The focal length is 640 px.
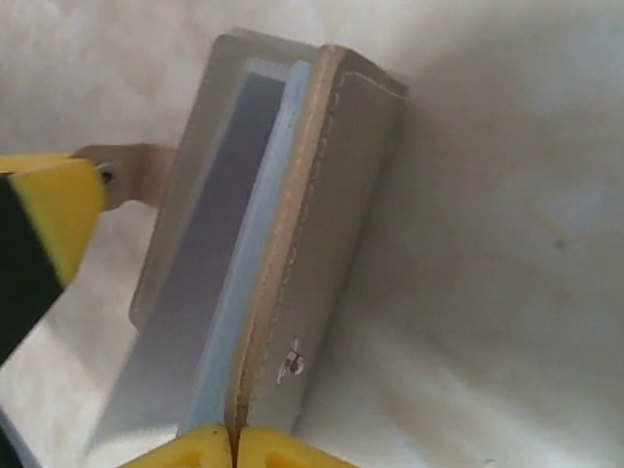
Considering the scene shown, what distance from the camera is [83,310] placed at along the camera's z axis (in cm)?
24.7

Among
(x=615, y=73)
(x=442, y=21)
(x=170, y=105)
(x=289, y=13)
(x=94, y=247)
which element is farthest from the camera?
(x=94, y=247)

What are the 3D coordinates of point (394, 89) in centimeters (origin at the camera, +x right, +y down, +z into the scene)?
(2.0, -3.6, 16.2)

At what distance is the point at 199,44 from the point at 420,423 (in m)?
0.14

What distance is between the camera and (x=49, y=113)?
0.27 m

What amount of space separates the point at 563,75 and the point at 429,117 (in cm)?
3.2

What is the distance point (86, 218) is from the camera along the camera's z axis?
7.08 inches

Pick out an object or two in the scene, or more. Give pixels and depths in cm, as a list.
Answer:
- card (203,247): 20.4 cm

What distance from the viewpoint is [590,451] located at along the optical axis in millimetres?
135

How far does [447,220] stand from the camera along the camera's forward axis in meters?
0.16

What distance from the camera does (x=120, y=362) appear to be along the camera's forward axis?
0.23 m

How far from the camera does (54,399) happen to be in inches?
9.99

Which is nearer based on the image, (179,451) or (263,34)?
(179,451)

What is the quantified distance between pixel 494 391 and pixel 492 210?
0.133ft

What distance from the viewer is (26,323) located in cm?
16.2

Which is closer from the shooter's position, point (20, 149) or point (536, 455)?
point (536, 455)

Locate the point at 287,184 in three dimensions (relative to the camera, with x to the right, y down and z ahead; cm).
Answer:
(-0.5, -0.9, 11.2)
